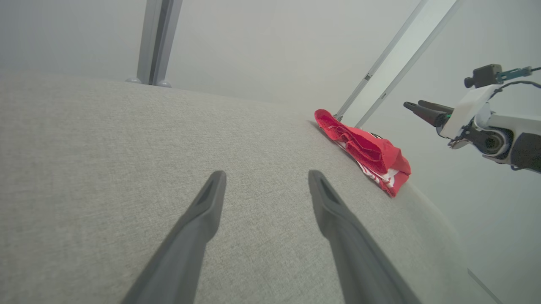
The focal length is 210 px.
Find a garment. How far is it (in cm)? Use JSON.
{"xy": [383, 165], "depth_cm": 35.1}
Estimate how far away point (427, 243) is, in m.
0.293
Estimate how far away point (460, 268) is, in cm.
29.9
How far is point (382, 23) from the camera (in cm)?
86.3
